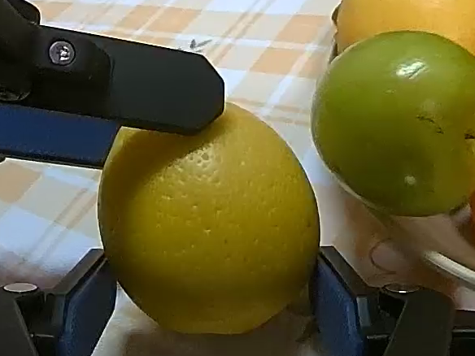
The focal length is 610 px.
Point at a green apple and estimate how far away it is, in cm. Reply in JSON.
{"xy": [404, 108], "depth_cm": 13.3}
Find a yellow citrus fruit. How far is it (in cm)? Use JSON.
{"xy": [210, 229], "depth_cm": 12.1}
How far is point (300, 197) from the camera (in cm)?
13.2
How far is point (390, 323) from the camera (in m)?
0.097
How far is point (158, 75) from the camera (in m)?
0.127
